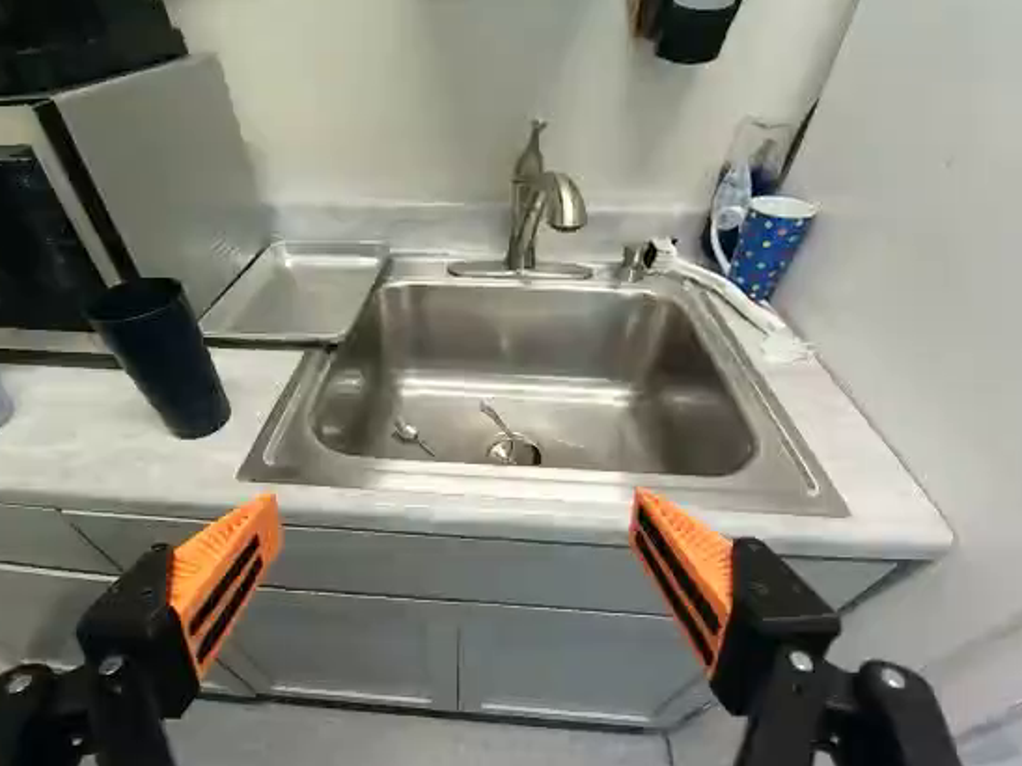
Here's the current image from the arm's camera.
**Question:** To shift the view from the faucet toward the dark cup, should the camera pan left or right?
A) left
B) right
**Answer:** A) left

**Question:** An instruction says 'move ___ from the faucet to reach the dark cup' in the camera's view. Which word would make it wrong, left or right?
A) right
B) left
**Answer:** A) right

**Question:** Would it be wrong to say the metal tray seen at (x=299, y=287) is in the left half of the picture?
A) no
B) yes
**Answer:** A) no

